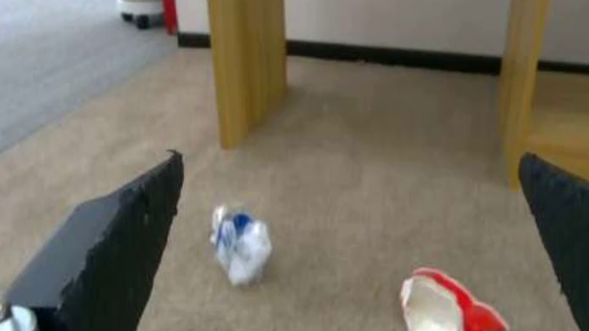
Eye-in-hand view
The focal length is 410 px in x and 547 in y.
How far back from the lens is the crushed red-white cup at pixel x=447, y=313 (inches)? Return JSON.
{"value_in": 22.4}

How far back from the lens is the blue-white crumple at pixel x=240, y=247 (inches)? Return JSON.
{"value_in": 26.8}

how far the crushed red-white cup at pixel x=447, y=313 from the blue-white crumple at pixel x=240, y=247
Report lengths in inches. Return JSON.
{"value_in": 13.0}

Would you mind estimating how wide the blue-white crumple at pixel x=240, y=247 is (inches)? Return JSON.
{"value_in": 3.9}

